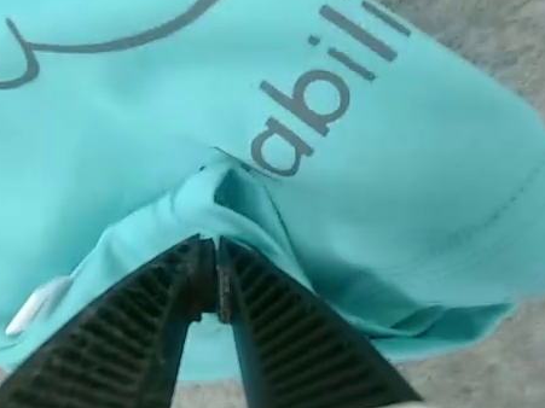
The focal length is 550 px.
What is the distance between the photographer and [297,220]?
13.7cm

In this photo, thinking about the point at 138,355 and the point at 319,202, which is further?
the point at 319,202

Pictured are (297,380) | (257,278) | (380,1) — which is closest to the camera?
(297,380)

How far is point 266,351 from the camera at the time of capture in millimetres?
95

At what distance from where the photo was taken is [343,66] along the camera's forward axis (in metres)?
0.12

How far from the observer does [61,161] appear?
135 millimetres

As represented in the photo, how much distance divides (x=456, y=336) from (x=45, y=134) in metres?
0.12

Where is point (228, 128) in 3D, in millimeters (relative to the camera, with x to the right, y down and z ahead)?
(-10, -18, 128)

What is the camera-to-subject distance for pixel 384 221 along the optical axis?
132mm

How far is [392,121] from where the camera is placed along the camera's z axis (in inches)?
4.78

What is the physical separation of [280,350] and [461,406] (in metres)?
0.15

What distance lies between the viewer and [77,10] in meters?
0.11

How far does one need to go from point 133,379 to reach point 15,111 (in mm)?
75

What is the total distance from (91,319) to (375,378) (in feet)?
0.16

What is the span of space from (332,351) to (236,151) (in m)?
0.06

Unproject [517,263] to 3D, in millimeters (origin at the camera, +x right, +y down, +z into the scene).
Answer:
(57, 14, 131)

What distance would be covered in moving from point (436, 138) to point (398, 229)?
2.4 cm

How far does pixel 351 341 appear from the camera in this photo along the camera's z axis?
0.10m

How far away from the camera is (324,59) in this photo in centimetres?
11.8

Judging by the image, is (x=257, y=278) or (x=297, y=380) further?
(x=257, y=278)

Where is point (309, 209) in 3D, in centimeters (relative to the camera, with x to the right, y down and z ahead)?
(0.9, 0.1, 13.5)

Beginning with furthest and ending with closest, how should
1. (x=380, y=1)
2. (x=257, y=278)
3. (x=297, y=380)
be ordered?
(x=380, y=1)
(x=257, y=278)
(x=297, y=380)

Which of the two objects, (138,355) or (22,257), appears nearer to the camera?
(138,355)
